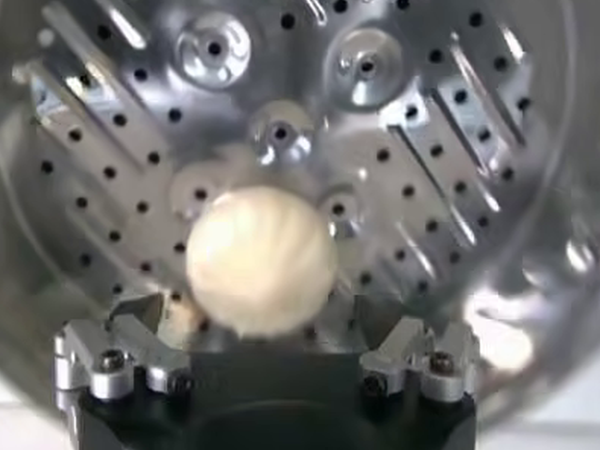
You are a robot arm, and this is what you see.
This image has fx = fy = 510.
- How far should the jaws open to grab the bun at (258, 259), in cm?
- It's about 7.2 cm across.
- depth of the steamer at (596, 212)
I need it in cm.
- I'd say 22.0 cm.
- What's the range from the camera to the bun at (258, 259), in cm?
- Depth: 22.9 cm.
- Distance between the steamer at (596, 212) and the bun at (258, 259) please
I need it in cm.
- About 15.0 cm.
